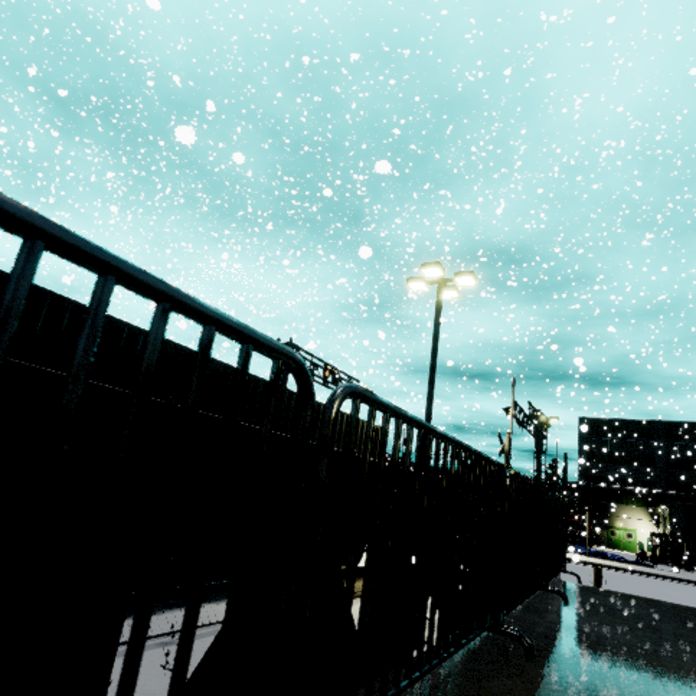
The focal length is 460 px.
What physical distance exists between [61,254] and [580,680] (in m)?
2.74

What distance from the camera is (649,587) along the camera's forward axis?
845 inches

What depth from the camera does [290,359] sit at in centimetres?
95

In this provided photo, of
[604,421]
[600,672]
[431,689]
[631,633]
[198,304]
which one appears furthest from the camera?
[604,421]

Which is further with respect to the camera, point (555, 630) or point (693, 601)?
point (693, 601)

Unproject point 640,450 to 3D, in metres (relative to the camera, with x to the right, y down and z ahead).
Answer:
(34.32, 12.13, 53.49)

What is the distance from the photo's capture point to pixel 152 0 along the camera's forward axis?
17.7 feet

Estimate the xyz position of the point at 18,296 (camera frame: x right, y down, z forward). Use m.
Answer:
(-0.38, -0.06, 0.53)

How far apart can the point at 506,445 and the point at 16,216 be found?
60.8 feet

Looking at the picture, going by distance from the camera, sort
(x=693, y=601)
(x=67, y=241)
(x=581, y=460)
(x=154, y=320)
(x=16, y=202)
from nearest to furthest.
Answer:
(x=16, y=202) → (x=67, y=241) → (x=154, y=320) → (x=581, y=460) → (x=693, y=601)

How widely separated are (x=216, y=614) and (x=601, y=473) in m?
58.3

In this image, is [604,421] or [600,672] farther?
[604,421]

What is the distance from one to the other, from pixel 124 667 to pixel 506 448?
18282mm

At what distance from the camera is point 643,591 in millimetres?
19601

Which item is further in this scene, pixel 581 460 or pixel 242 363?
pixel 581 460

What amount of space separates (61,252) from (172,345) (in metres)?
7.41

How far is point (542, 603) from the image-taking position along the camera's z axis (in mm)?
3988

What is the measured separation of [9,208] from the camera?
524 mm

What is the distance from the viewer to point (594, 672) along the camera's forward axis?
2295mm

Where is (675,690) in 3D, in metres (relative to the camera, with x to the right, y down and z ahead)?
(1.60, 1.68, 2.18)

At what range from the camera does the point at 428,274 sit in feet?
52.6

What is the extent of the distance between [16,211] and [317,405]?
10.6 metres

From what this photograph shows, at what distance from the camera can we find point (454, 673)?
2004mm
